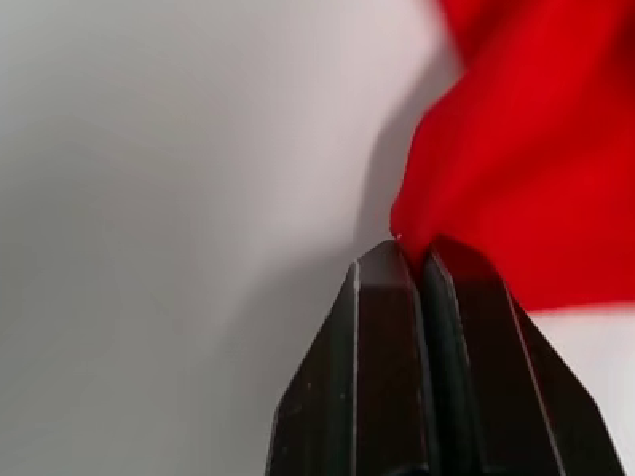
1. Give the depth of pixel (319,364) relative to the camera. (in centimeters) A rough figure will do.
That's 7 cm.
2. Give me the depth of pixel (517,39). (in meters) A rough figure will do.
The depth is 0.10 m.
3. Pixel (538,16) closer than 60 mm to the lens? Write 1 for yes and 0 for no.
0
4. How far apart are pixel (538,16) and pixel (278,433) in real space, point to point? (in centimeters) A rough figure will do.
Somewhere around 8 cm.
